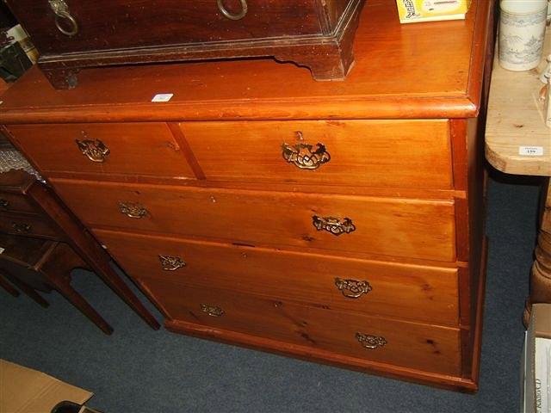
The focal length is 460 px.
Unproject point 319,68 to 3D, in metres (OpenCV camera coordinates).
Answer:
(0.08, -0.24, 0.79)

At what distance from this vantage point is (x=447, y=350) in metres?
1.28

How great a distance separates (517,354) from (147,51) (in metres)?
1.41

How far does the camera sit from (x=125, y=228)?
4.39 ft

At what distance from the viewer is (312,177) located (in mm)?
915

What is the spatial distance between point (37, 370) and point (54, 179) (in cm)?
103

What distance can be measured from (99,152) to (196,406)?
1.04 metres

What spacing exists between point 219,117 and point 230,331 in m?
1.08

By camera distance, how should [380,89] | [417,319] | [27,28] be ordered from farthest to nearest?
1. [417,319]
2. [27,28]
3. [380,89]

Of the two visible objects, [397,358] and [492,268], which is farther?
[492,268]

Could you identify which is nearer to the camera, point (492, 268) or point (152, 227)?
point (152, 227)

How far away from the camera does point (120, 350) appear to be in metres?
1.91

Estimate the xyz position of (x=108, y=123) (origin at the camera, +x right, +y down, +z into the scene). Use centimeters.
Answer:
(-36, -18, 100)

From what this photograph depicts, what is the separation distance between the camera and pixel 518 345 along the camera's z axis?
1.50 meters

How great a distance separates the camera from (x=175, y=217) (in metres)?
1.19

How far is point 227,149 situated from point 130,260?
0.72 meters

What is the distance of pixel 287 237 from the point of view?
1.10 metres

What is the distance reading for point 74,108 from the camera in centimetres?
98

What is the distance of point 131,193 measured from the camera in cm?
117

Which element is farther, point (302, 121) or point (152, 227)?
point (152, 227)

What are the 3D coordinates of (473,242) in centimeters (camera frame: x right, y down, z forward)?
(47, 8, 109)

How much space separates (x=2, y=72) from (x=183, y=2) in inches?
31.7

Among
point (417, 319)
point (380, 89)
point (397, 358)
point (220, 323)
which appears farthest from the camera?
point (220, 323)
